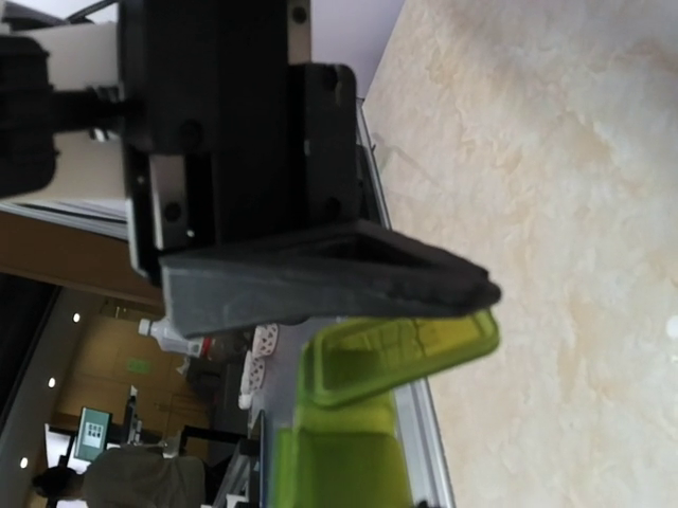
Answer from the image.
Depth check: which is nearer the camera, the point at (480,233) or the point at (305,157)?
The point at (305,157)
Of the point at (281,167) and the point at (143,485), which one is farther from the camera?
The point at (143,485)
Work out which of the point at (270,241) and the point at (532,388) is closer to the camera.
The point at (270,241)
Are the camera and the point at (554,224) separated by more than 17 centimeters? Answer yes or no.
Yes
